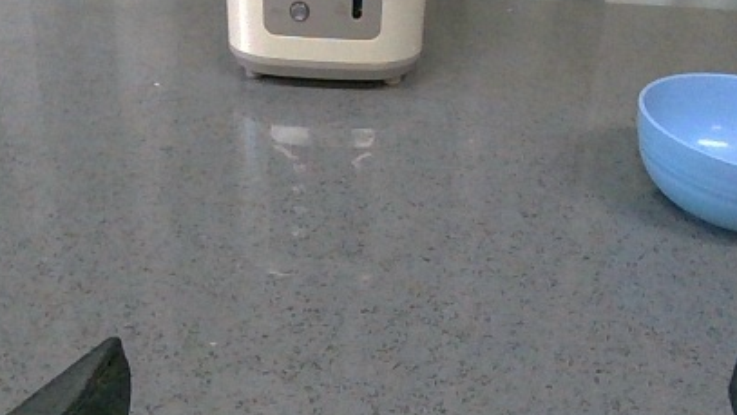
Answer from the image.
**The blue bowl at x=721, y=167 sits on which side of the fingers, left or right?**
Right.

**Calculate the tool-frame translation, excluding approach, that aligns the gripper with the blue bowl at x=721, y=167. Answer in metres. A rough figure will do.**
Right by 0.17 metres / down by 0.09 metres.

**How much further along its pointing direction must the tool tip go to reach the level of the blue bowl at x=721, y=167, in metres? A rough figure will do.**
0.24 metres.

